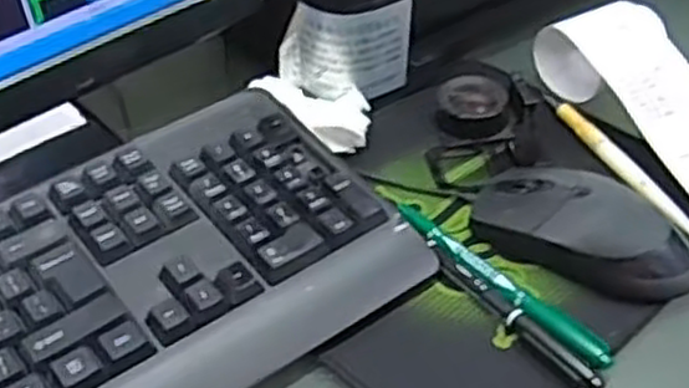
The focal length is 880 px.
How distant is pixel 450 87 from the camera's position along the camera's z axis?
0.491 meters

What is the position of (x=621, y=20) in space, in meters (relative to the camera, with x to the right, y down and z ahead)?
(0.167, -0.104, 0.556)

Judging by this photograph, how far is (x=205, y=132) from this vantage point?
48.4 centimetres

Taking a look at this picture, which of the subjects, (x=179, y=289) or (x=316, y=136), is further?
(x=316, y=136)

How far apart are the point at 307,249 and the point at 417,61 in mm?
186

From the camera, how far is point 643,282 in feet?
1.462

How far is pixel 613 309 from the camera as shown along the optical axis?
0.444m

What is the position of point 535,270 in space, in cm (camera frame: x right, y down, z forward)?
(9.8, 4.0, 46.2)

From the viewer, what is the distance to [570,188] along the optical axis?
458mm

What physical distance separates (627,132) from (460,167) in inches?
3.81

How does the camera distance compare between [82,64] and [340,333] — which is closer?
[340,333]

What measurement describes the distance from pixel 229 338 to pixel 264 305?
24mm

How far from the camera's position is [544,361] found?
41.4 centimetres

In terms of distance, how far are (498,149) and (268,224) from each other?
0.163m

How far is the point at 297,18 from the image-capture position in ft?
1.725

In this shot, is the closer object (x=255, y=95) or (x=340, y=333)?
(x=340, y=333)

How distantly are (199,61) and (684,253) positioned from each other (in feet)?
1.452

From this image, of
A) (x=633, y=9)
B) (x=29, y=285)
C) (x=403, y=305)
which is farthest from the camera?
(x=633, y=9)

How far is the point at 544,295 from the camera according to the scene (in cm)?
45.3

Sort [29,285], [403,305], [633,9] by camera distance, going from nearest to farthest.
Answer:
[29,285] < [403,305] < [633,9]

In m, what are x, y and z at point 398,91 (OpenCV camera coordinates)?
(0.034, -0.064, 0.565)

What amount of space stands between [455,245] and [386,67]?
5.43 inches

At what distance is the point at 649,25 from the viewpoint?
557mm
